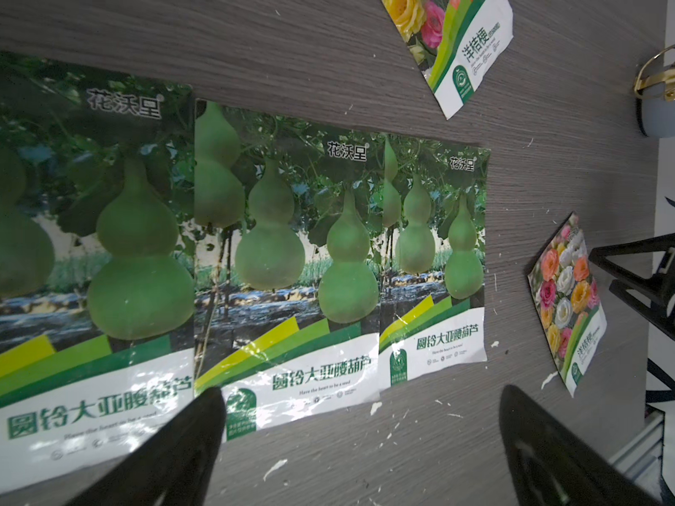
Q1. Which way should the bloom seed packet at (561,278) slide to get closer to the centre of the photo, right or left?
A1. Left.

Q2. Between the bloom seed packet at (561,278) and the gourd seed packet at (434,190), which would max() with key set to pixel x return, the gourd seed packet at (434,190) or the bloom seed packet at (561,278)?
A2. The bloom seed packet.

